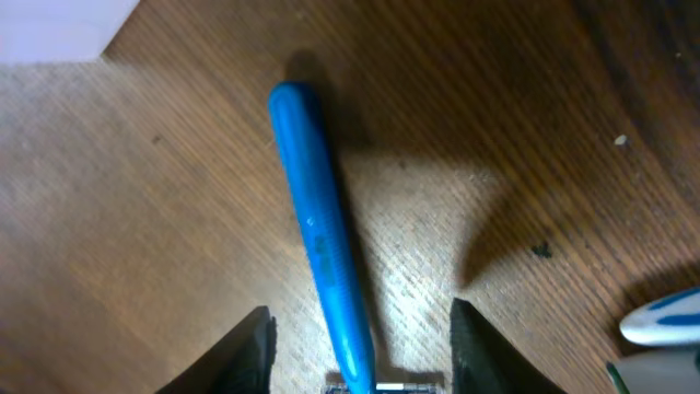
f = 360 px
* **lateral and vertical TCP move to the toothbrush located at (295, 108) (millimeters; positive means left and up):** 12, 55
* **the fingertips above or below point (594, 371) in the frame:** above
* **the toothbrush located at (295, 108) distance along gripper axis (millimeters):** 14
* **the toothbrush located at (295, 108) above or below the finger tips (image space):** above
